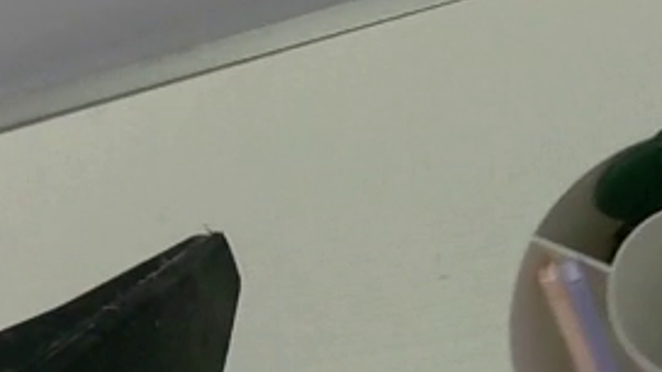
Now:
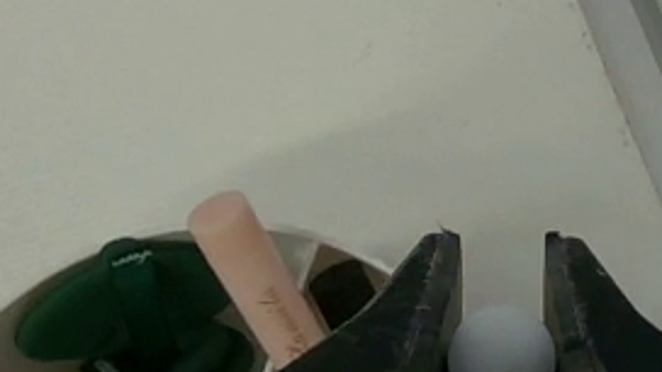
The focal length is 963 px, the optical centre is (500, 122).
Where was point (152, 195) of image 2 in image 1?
hidden
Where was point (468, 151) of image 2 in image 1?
out of view
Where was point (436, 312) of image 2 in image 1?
on the gripper
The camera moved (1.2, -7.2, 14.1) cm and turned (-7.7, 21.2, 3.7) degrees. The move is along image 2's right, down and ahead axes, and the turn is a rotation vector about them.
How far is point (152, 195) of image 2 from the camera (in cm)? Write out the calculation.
Same point in image 1: hidden, so can't triangulate
Estimated depth ≈ 32.0 cm
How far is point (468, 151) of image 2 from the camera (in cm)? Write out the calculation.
Same point in image 1: out of view, so can't triangulate
Estimated depth ≈ 32.7 cm
